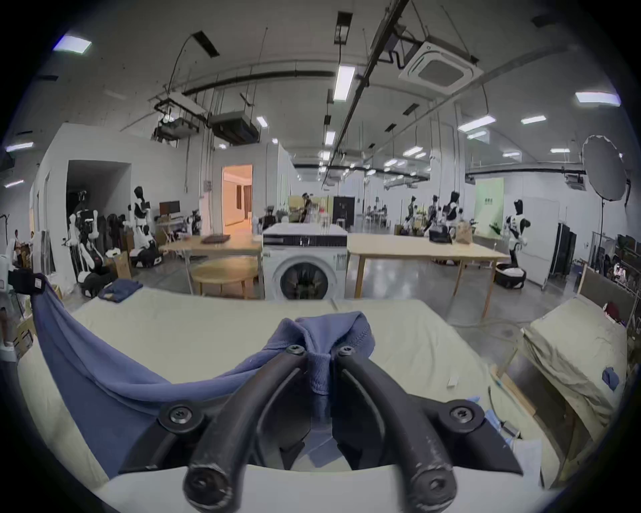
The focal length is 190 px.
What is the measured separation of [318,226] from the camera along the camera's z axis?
5.187 feet

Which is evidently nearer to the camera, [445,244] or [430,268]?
[445,244]

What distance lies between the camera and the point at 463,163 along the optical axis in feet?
15.708

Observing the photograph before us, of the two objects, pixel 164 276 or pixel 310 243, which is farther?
pixel 164 276

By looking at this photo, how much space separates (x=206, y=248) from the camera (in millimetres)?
1352

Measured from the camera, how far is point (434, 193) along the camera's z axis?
5.530 meters

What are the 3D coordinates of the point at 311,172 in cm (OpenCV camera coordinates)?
(-40.6, -374.9, 798.2)

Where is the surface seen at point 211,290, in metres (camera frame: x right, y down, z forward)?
(-1.294, 0.399, 2.008)

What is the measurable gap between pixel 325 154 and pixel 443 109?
5.324m

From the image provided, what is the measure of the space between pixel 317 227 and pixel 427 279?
7.596 ft

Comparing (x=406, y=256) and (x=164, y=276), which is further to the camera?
(x=164, y=276)

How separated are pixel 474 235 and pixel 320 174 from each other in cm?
660.4

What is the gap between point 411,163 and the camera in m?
7.106

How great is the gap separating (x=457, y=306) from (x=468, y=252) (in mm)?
894

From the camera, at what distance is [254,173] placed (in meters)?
5.666

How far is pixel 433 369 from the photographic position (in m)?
0.471

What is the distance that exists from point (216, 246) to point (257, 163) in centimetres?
531.3

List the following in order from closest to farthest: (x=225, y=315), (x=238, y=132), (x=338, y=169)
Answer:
(x=225, y=315) → (x=238, y=132) → (x=338, y=169)

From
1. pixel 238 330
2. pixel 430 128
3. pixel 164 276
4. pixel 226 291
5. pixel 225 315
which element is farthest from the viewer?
pixel 430 128

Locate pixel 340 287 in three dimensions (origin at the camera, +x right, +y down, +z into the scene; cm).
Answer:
(14.4, 22.4, 137.9)

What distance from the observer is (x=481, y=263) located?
11.686 ft

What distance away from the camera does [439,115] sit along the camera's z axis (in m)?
4.482

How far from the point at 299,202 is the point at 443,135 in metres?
5.955
